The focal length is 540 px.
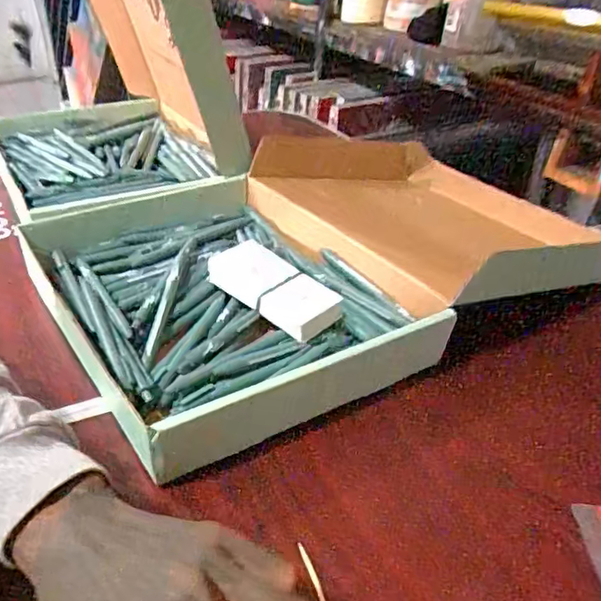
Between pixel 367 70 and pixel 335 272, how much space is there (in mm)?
736

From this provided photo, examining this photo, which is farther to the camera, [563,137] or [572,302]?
[563,137]

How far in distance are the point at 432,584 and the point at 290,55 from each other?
4.110 feet

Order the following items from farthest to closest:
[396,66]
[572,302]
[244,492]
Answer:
[396,66] → [572,302] → [244,492]

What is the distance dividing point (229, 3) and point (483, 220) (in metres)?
1.018

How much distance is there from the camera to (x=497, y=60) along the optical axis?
3.095ft

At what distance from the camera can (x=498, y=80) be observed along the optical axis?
0.972 meters

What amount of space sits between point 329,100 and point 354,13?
15.0cm

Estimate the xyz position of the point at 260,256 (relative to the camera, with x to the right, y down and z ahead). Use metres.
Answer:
(-0.039, -0.033, 0.481)

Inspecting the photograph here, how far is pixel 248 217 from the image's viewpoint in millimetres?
590

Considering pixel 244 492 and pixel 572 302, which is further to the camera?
pixel 572 302

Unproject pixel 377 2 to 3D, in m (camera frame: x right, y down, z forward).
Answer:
(0.123, -0.518, 1.105)

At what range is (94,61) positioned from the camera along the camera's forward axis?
6.738 ft

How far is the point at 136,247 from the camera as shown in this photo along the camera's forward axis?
525 mm

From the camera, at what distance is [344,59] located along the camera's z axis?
1.186 meters

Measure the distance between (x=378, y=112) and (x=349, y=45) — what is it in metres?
0.158

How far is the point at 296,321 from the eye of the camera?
432 mm

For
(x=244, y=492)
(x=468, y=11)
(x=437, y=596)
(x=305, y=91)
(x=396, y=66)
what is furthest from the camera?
(x=305, y=91)

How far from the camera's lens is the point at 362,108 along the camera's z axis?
1149 millimetres

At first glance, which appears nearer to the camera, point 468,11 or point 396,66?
point 468,11

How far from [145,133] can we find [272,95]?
642mm

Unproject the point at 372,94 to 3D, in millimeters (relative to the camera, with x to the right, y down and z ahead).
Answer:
(120, -370, 1123)

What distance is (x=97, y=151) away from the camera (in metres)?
0.690
